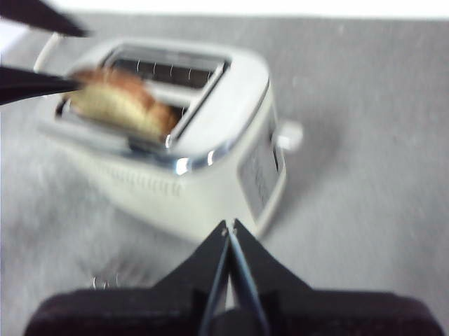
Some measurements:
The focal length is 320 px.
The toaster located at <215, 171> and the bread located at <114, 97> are 107 mm apart.
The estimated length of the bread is 82 mm.
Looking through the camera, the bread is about 269 mm away.
